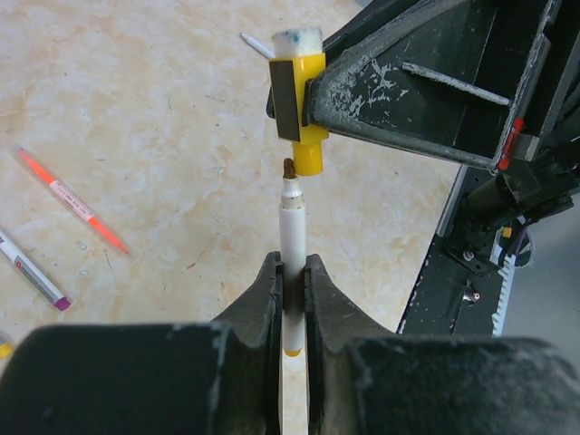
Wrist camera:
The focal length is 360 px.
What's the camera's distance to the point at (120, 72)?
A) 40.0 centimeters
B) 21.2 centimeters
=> A)
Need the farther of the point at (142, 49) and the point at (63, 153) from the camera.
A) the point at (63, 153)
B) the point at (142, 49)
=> B)
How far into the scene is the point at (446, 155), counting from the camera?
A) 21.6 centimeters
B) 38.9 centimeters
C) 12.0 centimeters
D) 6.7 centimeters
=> C)
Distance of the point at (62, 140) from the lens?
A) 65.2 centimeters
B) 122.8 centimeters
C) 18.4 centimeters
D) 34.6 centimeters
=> D)
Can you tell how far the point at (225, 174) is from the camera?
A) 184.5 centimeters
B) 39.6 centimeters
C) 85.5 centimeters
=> B)
